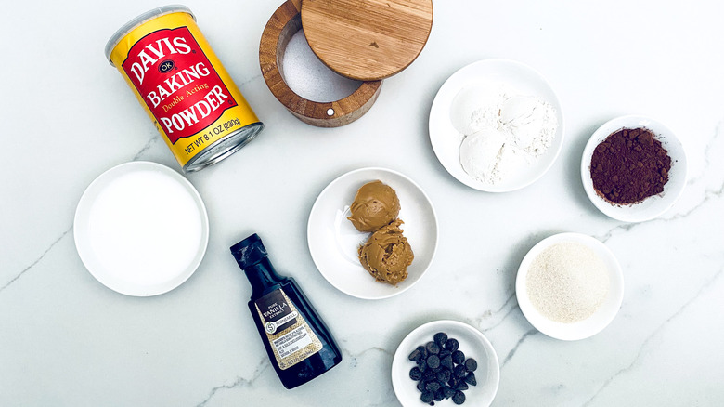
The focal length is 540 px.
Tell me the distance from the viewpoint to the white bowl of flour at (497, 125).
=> roughly 39.4 cm
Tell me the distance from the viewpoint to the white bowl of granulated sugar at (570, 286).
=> roughly 39.2 cm
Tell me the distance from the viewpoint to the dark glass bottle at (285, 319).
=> roughly 38.6 cm
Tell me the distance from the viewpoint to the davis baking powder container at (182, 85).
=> roughly 35.1 cm
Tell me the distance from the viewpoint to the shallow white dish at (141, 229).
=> roughly 40.5 cm
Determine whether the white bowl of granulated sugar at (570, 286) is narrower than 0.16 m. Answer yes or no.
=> yes
